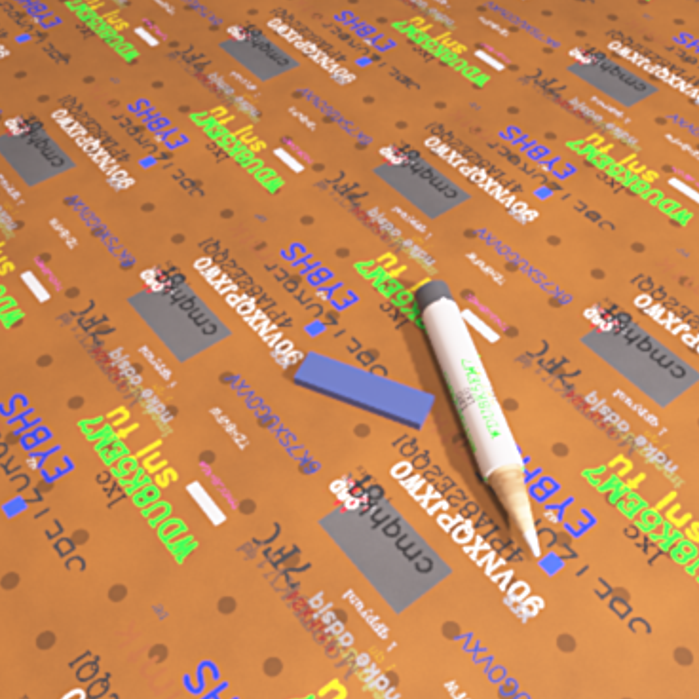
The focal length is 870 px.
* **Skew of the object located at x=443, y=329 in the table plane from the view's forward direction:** 14 deg
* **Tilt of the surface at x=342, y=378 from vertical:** 90 deg
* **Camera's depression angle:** 51 deg
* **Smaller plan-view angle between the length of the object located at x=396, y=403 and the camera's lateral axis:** 24 deg
